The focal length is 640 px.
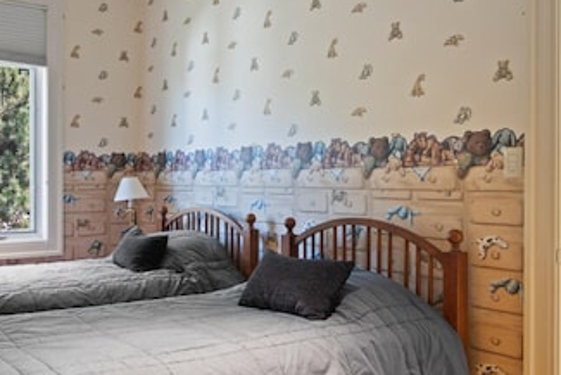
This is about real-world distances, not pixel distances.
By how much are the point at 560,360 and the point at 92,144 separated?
11.1 feet

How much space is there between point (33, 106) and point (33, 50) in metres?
0.40

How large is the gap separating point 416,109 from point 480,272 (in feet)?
2.53

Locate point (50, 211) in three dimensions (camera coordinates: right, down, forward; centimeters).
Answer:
(-165, 17, 447)

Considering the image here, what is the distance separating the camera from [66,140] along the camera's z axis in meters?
4.54

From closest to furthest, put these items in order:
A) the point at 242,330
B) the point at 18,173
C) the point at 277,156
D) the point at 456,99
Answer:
the point at 242,330, the point at 456,99, the point at 277,156, the point at 18,173

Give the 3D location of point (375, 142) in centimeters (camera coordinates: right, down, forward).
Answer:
(45, -22, 319)

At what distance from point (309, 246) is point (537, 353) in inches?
49.0

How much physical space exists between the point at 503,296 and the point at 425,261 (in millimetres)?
372

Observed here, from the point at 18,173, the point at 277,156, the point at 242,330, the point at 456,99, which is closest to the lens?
the point at 242,330

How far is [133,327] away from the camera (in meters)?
2.40

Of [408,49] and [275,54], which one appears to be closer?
[408,49]

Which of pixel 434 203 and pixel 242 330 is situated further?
pixel 434 203

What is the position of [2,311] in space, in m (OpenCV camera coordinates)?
(-1.31, 0.59, 2.92)

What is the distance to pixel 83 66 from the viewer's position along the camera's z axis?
462 cm

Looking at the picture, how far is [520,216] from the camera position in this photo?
2651mm

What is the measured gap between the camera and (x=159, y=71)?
475 centimetres

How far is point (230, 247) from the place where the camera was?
3.93 metres

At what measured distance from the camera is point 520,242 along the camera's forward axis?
265 cm

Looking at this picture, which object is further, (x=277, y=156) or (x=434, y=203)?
(x=277, y=156)

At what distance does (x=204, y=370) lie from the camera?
6.50 ft

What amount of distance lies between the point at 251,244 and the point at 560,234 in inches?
66.0

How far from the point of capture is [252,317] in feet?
8.53
